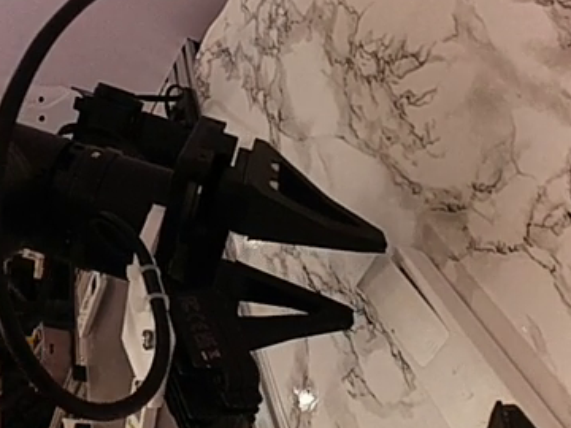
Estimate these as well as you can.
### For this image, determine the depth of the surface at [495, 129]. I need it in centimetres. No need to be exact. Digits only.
26

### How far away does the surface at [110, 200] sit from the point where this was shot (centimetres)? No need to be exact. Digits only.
22

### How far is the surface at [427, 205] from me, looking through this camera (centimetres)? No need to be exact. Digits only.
29

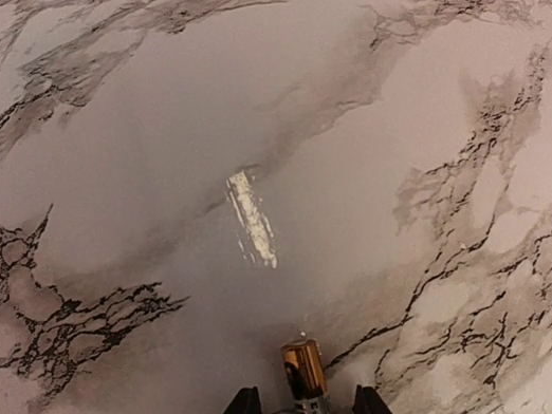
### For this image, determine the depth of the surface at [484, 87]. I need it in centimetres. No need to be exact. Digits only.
12

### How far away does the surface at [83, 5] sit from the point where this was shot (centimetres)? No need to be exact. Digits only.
13

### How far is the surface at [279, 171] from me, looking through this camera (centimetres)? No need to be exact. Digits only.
11

